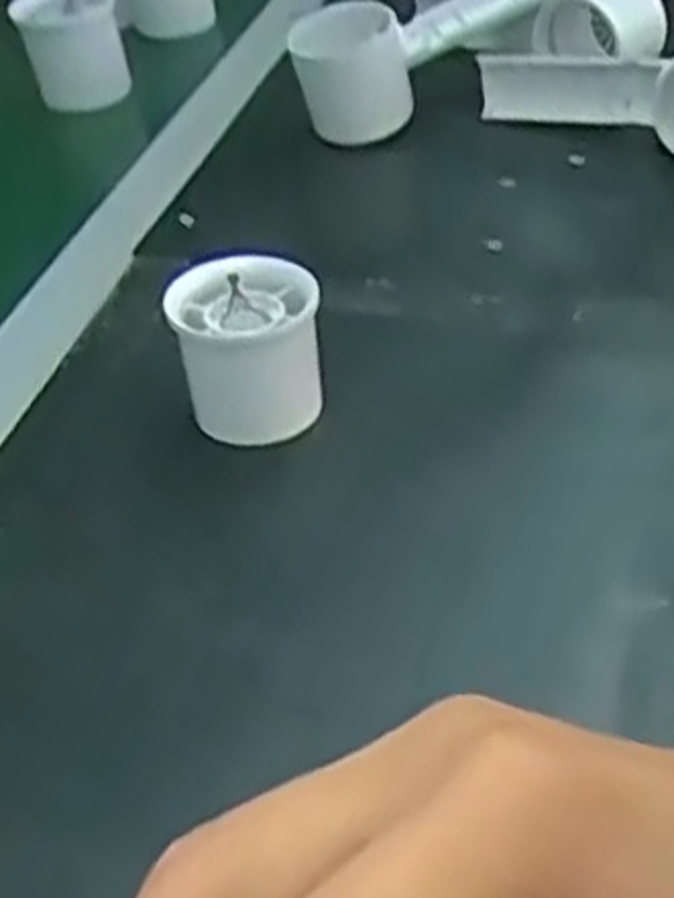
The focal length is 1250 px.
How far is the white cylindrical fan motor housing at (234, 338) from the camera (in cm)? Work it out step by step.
Edge pixels: (243, 253), (242, 446)
True span ≈ 7.5 cm
Span in pixels = √((243 - 242)² + (446 - 253)²) = 193 px
Distance from the camera = focal length × true span / span in pixels = 1250 × 7.5 / 193 = 48.6 cm
